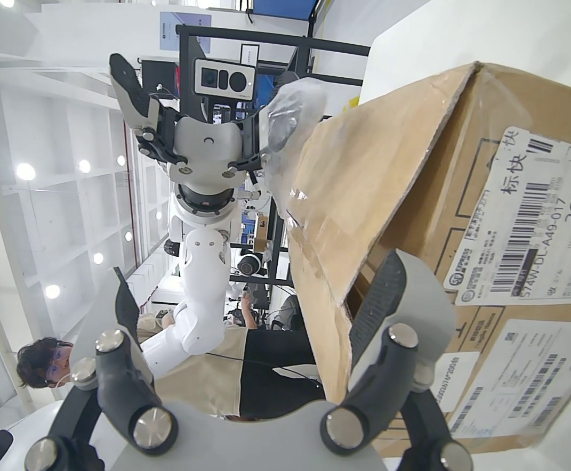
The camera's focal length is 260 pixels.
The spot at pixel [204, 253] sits 0.348 m from the camera.
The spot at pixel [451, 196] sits 0.122 m from the camera.
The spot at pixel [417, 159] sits 0.118 m from the camera.
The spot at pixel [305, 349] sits 0.988 m from the camera.
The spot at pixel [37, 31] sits 2.585 m from the camera.
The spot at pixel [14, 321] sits 2.709 m from the camera.
